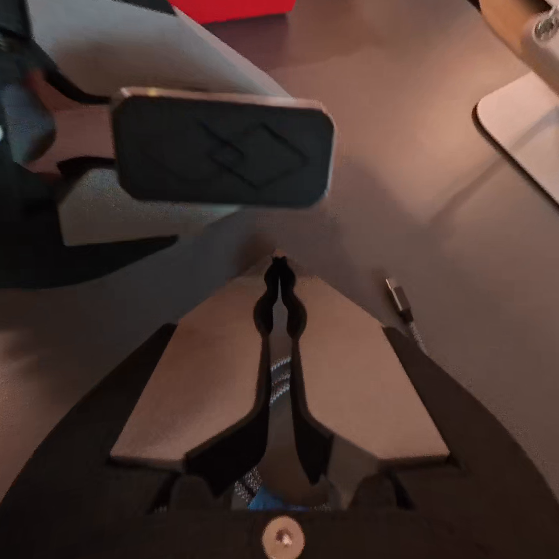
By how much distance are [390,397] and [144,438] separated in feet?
0.163

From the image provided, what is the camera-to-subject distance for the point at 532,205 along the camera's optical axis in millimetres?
289

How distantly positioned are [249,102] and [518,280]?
9.86 inches

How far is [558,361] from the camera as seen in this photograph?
0.232 m

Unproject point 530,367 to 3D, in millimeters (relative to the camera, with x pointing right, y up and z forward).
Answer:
(161, -56, 226)

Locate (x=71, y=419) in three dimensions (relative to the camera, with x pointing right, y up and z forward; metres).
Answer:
(-0.041, -0.028, 0.070)

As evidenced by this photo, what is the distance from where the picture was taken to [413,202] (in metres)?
0.261

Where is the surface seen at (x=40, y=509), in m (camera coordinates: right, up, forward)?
(-0.038, -0.036, 0.056)

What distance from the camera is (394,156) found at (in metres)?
0.276

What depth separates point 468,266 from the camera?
0.248 m

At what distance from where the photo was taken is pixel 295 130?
0.083m

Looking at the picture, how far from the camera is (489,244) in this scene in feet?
0.856

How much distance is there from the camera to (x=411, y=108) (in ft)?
0.998

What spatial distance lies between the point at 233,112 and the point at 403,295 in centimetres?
17.1

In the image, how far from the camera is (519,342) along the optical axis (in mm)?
231
